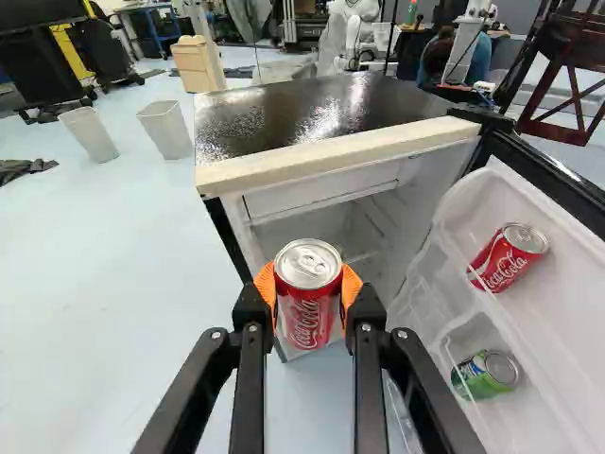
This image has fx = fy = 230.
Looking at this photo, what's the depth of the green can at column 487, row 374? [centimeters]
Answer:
About 35.3 cm
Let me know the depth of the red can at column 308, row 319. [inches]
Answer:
About 7.6 in
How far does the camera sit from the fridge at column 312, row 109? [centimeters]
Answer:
About 42.2 cm
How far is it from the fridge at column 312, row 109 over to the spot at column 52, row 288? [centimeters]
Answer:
About 153.1 cm
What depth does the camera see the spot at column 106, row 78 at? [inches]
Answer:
About 135.9 in
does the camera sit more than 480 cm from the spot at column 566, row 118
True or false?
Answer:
False
